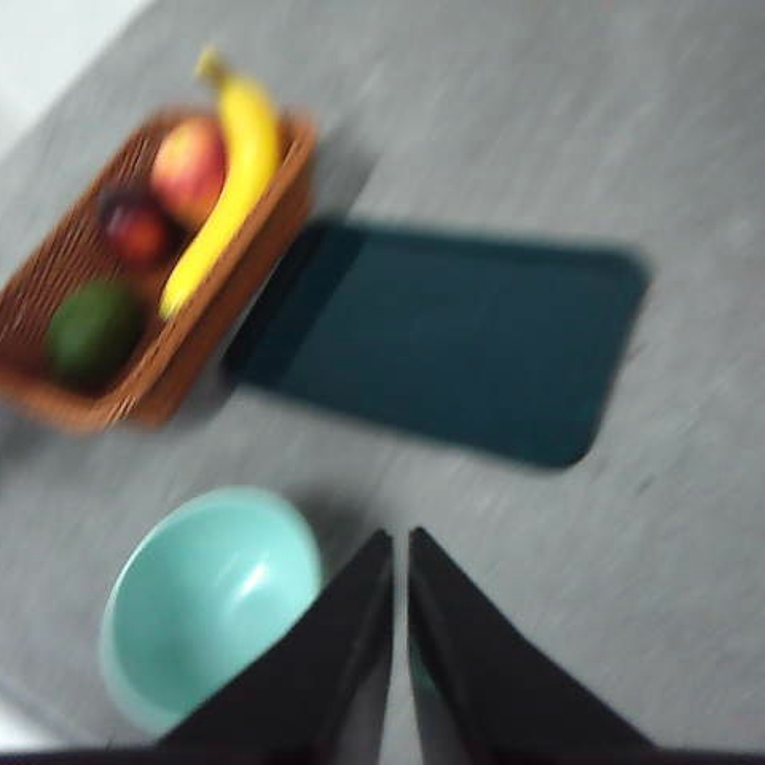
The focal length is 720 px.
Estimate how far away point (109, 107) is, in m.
0.790
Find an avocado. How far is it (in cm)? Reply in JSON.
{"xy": [94, 327], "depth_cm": 52.3}
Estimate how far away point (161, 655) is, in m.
0.385
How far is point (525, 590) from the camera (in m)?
0.368
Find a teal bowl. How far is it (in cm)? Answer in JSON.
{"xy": [219, 580], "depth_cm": 41.7}
